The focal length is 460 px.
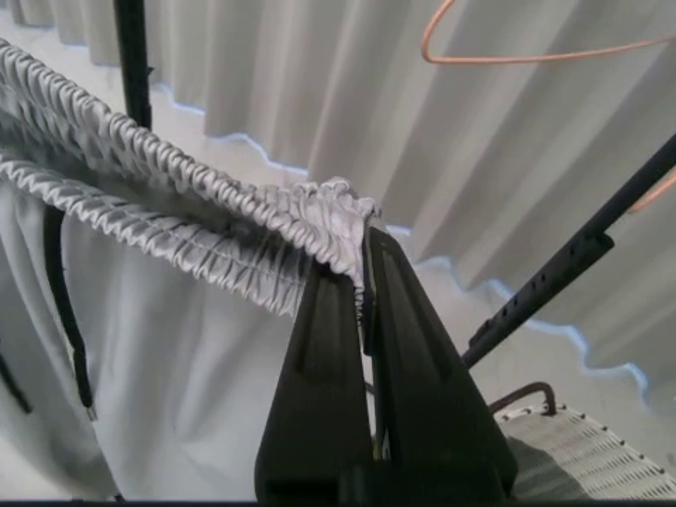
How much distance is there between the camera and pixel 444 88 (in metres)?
1.133

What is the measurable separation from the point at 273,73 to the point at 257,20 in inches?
6.04

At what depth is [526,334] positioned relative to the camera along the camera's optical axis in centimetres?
137.2

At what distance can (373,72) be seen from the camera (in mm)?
1207

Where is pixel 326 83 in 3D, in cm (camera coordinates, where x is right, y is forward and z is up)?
(-3.5, 131.0, 49.1)

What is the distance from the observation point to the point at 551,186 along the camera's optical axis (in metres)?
1.110

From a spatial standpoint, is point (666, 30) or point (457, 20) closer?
point (666, 30)

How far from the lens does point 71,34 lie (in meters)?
1.629

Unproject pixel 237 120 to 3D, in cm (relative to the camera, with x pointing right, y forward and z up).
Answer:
(-34.5, 153.8, 45.6)

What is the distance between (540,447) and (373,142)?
892mm

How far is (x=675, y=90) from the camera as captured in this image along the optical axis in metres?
0.913

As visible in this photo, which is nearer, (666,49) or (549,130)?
(666,49)

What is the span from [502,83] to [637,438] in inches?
39.86

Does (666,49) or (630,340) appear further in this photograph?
(630,340)

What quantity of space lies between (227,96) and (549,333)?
1256 millimetres

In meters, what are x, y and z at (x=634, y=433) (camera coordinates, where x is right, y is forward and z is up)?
(0.808, 1.262, -0.490)

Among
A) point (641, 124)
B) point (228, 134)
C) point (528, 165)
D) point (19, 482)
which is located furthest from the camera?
point (228, 134)

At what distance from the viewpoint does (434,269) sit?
1438 mm

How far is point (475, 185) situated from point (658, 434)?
860mm

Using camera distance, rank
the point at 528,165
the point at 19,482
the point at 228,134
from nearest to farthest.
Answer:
the point at 19,482 → the point at 528,165 → the point at 228,134

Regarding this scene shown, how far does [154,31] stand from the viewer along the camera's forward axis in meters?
1.490

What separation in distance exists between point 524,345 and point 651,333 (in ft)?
1.028

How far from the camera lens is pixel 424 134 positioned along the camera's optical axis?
1231 mm
